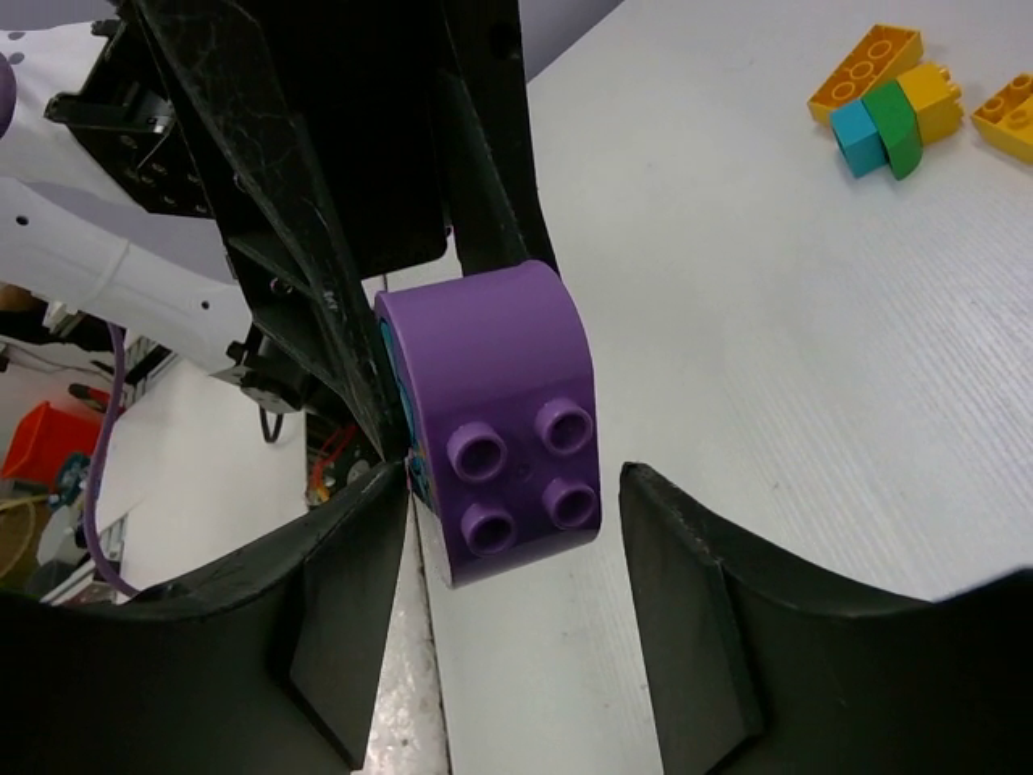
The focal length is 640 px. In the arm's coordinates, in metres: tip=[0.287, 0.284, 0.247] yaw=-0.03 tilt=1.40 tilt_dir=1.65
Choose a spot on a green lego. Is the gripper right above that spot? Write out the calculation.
Green lego: at (888, 104)
Where the gripper would land: (511, 473)
Offset right in the picture ≈ 0.122 m
Offset up in the picture ≈ 0.269 m
Picture right, in the arm's axes = (cos(yaw), sin(yaw)) = (cos(-0.03), sin(-0.03)) = (1.000, -0.030)
Picture up, in the arm's axes = (-sin(yaw), cos(yaw)) = (0.030, 1.000)
Move = offset right * picture right + offset up * picture up = 0.122 * (1.000, -0.030) + 0.269 * (0.030, 1.000) = (0.130, 0.265) m
New position = tip + move = (0.287, 0.284) + (0.130, 0.265) = (0.417, 0.549) m
Length of the move = sqrt(0.130^2 + 0.265^2) = 0.295 m
Lined up (within 0.02 m)? 0.295 >= 0.02, so no
